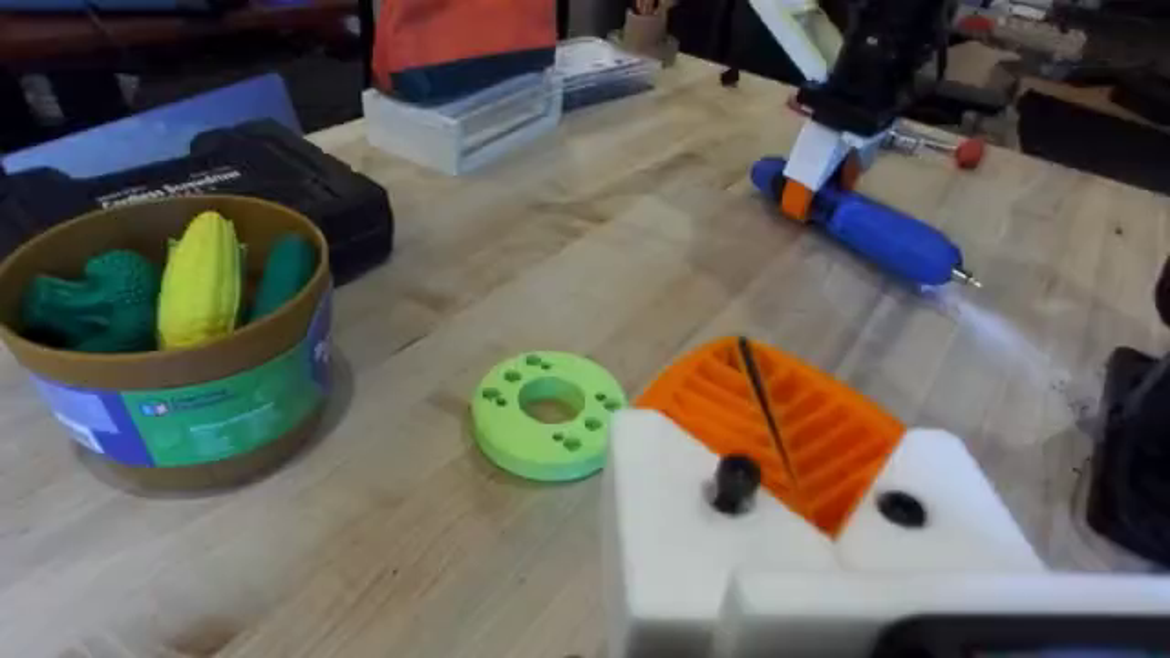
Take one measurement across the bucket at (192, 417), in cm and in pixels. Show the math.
Actual size ≈ 14.9 cm
Edge pixels: (165, 200), (165, 488)
Apparent size = 488 - 200 = 288 px
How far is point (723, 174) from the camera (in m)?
0.677
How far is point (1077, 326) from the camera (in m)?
0.517
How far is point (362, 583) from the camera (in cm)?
29.9
